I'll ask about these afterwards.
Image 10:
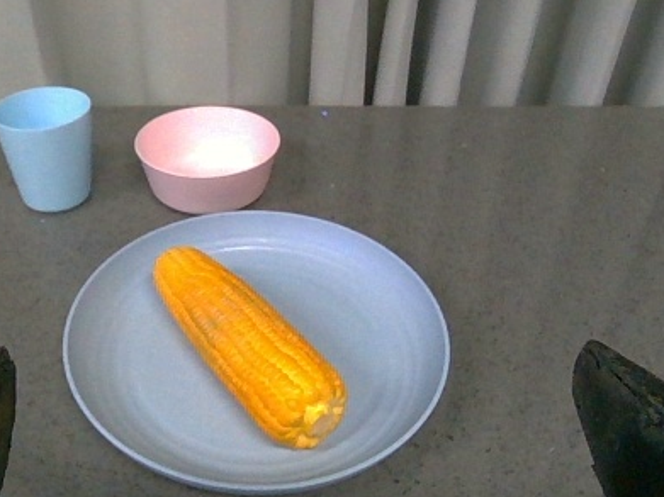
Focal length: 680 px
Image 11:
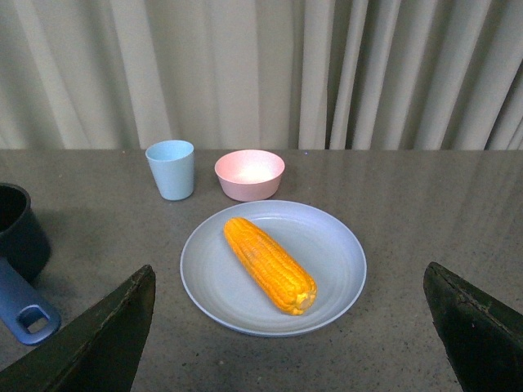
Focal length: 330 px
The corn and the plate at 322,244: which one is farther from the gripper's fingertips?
plate
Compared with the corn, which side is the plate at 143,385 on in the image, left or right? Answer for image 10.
left
